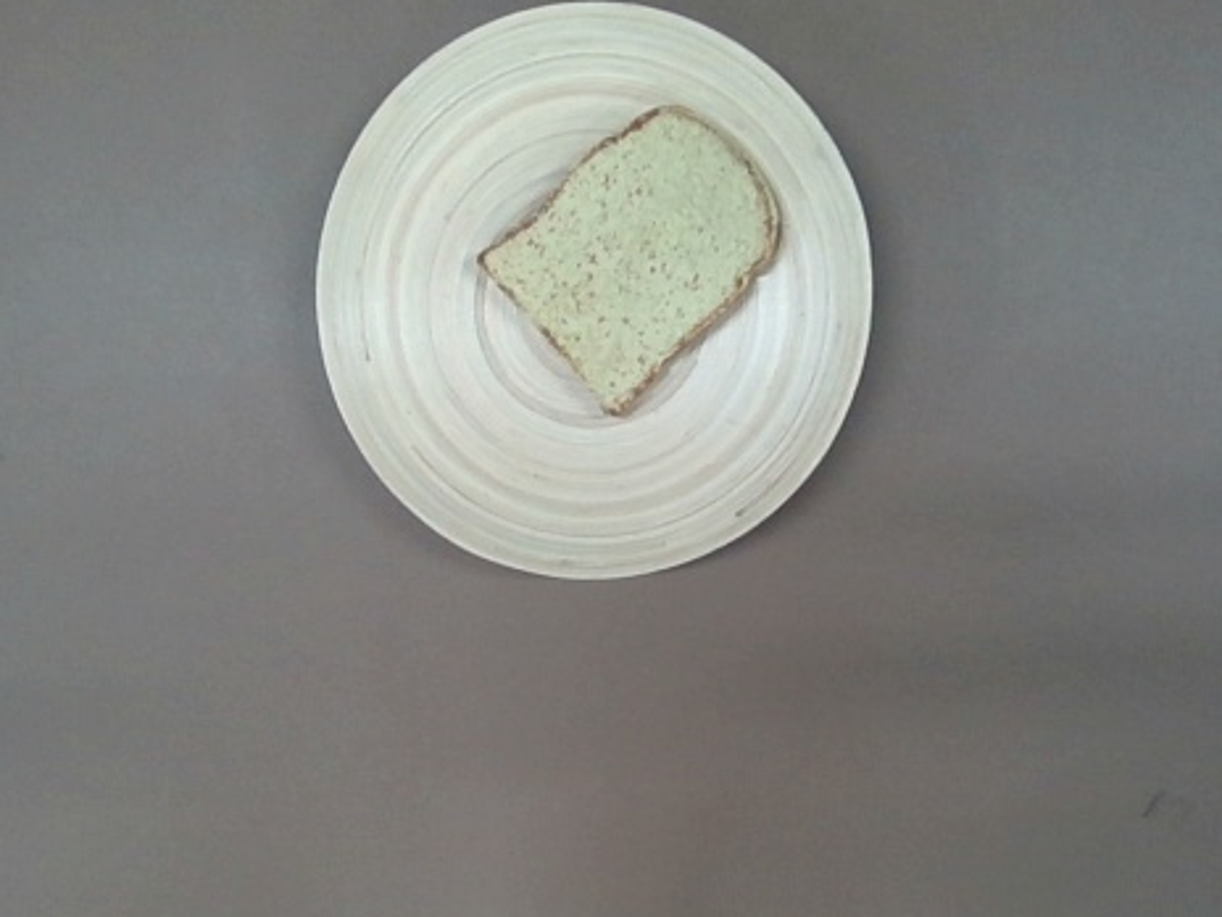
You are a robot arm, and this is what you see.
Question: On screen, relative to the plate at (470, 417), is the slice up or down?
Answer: up

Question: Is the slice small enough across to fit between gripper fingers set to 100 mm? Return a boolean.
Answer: false

